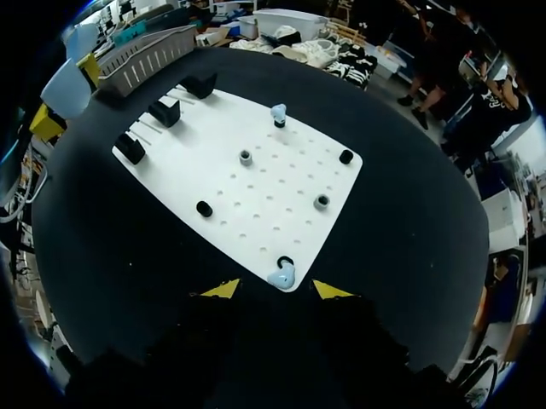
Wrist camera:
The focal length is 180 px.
The depth of the white board at pixel <248, 188> is 16 centimeters.
The point at <142, 249> appears at a camera distance of 14 centimeters.
Seen from the camera, of the point at <330, 147> and the earbud at pixel <281, 274> the further one is the point at <330, 147>.
